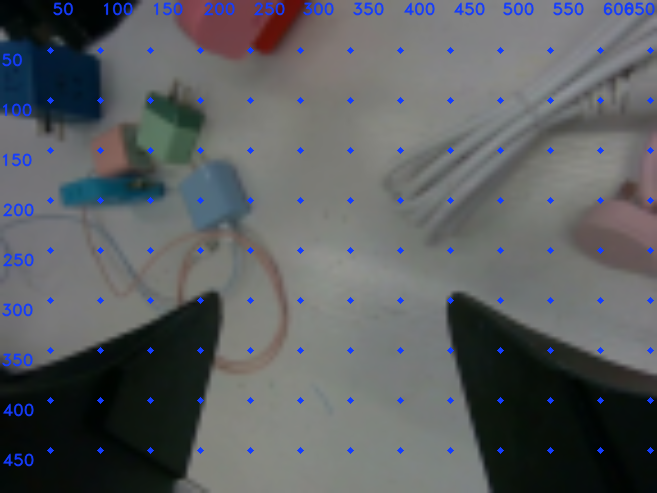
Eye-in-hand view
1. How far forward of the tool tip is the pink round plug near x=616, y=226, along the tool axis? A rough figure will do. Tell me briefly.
That'd be 4cm.
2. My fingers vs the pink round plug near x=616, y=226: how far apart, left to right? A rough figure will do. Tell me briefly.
Looks like 12cm to the right.
